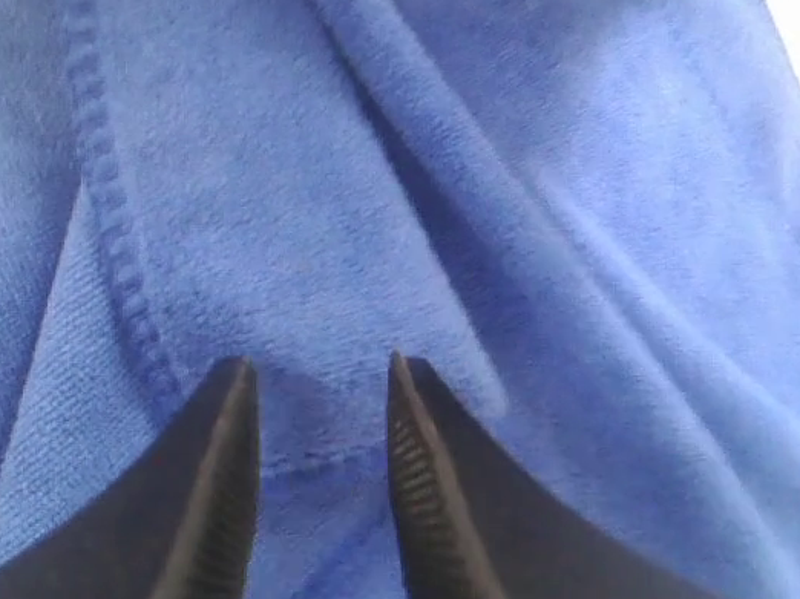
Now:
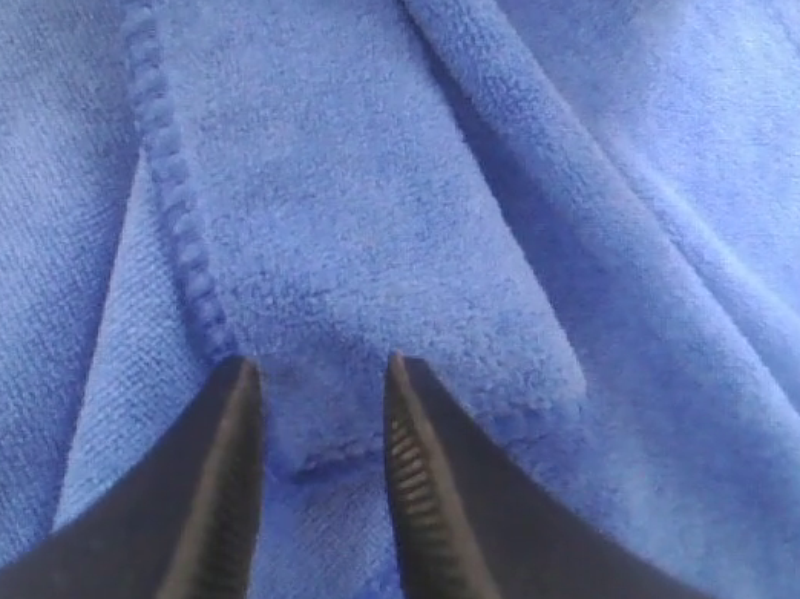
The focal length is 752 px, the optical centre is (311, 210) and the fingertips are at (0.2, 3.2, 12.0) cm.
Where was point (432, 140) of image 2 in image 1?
[362, 172]
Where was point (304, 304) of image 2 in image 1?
[235, 323]
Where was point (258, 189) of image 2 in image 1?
[193, 214]
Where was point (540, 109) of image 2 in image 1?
[463, 146]
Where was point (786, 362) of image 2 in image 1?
[700, 388]
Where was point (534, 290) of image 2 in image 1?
[457, 314]
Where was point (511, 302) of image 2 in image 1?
[434, 324]
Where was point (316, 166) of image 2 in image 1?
[250, 194]
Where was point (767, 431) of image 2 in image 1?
[679, 452]
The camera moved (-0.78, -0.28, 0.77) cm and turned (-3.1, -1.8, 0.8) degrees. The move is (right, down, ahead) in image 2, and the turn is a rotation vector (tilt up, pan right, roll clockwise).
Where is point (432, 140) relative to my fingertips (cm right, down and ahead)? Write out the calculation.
Same point in image 1: (362, 172)
Lens distortion: small
Corrected for the turn = (362, 172) rotated by (3.1, 1.8, -0.8) degrees = (385, 130)
Shift in x = 385 - 432 = -47 px
Pixels from centre = 385 - 311 = 74 px
Depth = (focal length · move right - pixels from centre · move ahead) / shift = (752 · (-0.78) - 74 · 0.77) / (-47) = (-586.56 - 56.98) / (-47) = -643.54 / (-47) = 13.7 cm
Right of the camera = (x - centre x) · depth / focal length = (432 - 311) · 13.7 / 752 = 2.2 cm
Down from the camera = (y - centre y) · depth / focal length = (140 - 210) · 13.7 / 752 = -1.3 cm
Offset = (right, down, depth) - fingertips = (2.2, -1.3, 13.7) - (0.2, 3.2, 12.0) = (2.0, -4.5, 1.7) cm
Between the fingers? no
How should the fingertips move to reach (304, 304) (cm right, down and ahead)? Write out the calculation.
Same point in image 1: (235, 323)
Lens distortion: small
Corrected for the turn = (235, 323) rotated by (3.1, 1.8, -0.8) degrees = (261, 282)
Shift in x = 261 - 304 = -43 px
Pixels from centre = 261 - 311 = -50 px
Depth = (focal length · move right - pixels from centre · move ahead) / shift = (752 · (-0.78) - (-50) · 0.77) / (-43) = (-586.56 - (-38.5)) / (-43) = -548.06 / (-43) = 12.7 cm
Right of the camera = (x - centre x) · depth / focal length = (304 - 311) · 12.7 / 752 = -0.1 cm
Down from the camera = (y - centre y) · depth / focal length = (304 - 210) · 12.7 / 752 = 1.6 cm
Offset = (right, down, depth) - fingertips = (-0.1, 1.6, 12.7) - (0.2, 3.2, 12.0) = (-0.3, -1.6, 0.7) cm
Between the fingers? maybe
